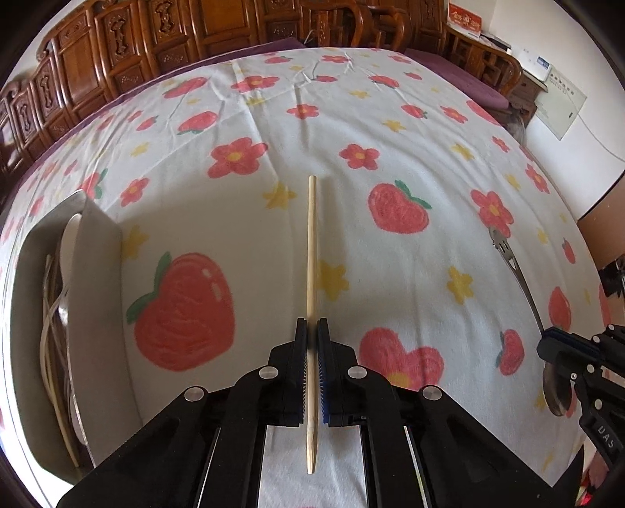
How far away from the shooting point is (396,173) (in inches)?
7.20

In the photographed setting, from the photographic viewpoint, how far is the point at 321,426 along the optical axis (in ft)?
0.356

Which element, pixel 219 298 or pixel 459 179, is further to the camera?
pixel 459 179

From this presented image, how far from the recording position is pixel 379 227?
160mm

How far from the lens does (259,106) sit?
227 millimetres

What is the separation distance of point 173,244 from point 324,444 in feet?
0.532

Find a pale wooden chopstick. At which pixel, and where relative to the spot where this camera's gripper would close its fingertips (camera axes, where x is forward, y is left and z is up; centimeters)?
(311,250), offset (1.7, 0.0, 4.4)

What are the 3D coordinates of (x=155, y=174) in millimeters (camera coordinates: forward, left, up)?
(184, 151, 89)

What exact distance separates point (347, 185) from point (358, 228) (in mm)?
40

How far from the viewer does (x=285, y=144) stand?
7.68 inches

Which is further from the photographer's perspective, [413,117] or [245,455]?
[413,117]

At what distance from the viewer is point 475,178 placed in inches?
7.44

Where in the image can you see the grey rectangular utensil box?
[100,274]

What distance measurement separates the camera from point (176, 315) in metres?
0.132

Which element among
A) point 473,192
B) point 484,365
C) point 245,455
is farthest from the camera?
point 473,192

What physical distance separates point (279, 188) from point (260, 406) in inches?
5.83

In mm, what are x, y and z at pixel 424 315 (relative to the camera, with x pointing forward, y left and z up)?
(135, -69, -30)

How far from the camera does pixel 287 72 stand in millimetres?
277

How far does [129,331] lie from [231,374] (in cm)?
8.2
